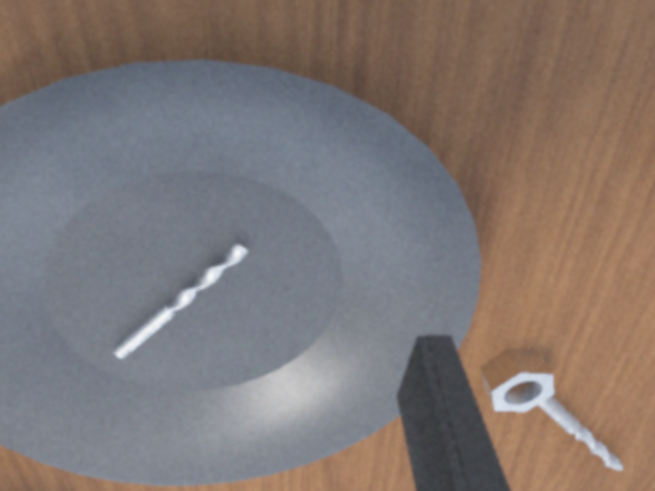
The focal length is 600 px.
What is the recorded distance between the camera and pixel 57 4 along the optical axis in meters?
0.111

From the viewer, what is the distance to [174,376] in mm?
180

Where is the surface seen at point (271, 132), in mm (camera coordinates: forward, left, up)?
(124, 12, 23)

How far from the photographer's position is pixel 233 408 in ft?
0.618

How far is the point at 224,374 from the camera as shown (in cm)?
18.3

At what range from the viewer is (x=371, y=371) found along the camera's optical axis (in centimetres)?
18.1

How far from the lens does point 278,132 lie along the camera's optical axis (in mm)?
124

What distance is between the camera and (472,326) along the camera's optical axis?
19.5 centimetres

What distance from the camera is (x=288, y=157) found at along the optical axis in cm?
13.2

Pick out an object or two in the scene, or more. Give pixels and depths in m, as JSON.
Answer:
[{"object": "nut", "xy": [512, 373], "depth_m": 0.200}, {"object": "plate", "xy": [141, 226], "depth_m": 0.143}]
